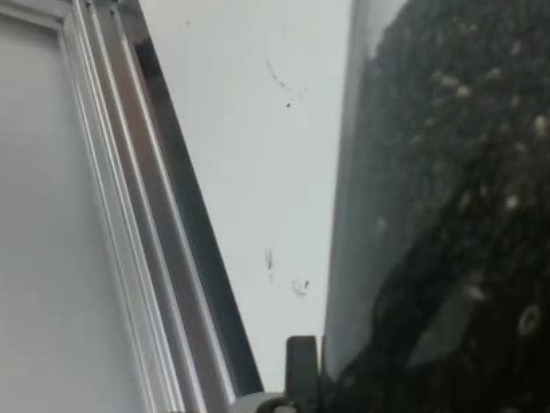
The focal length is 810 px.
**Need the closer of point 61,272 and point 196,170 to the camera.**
point 196,170

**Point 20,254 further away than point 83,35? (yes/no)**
no

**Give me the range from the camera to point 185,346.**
25.6 in

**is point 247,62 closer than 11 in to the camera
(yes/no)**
no

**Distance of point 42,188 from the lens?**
30.0 in

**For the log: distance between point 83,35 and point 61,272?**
12.0 in

